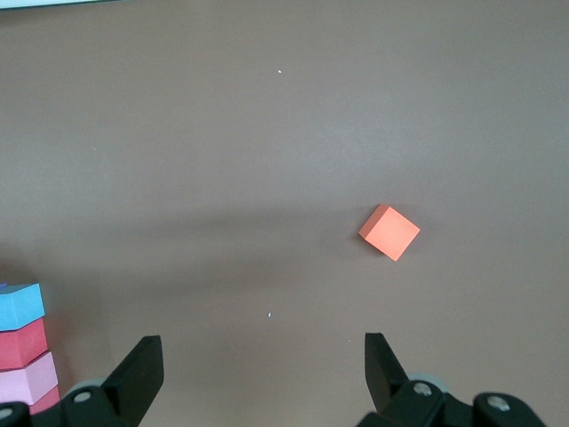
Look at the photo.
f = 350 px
The sideways correction needed to align the end effector with the orange cube located at (388, 230) is 16.6 cm to the right.
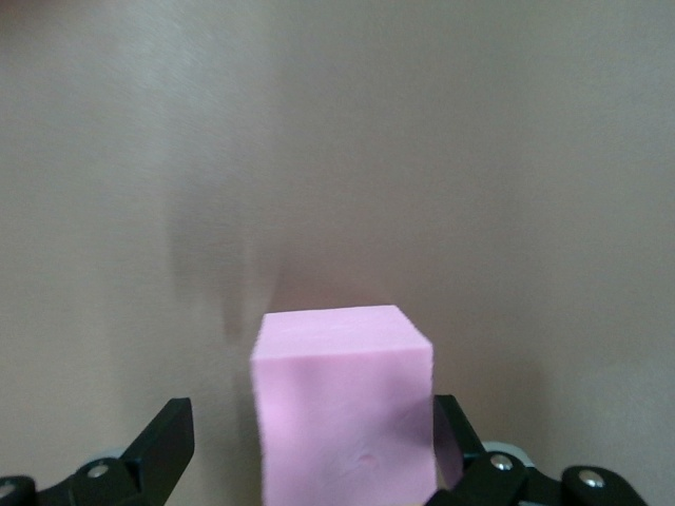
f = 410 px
The sideways correction needed to align the end effector with the pink block located at (343, 374) is 1.2 cm to the right.
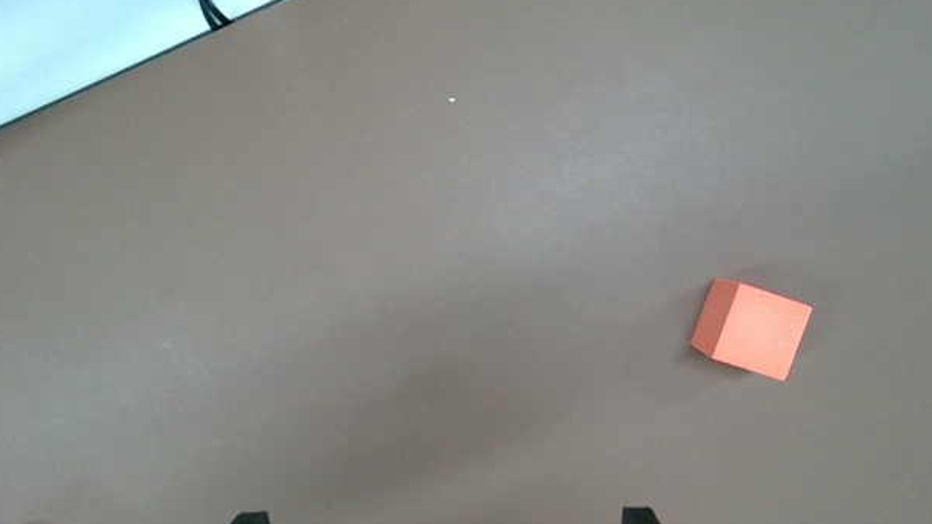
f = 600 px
The sideways correction needed to align the end effector with the orange cube located at (751, 328) is 21.5 cm to the right.
